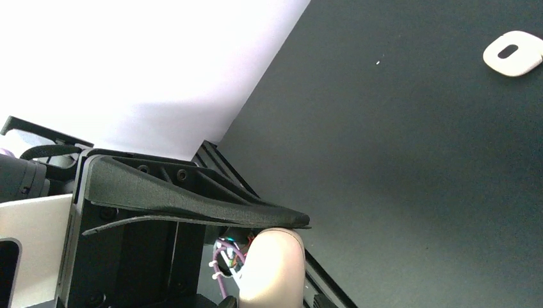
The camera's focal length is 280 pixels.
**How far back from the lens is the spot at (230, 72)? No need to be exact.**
672 millimeters or so.

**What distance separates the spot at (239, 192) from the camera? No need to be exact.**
Approximately 149 millimeters.

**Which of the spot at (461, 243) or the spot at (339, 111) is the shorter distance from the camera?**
The spot at (461, 243) is closer to the camera.

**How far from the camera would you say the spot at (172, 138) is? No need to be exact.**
696 millimeters from the camera.

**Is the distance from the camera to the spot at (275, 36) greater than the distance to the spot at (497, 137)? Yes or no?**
yes

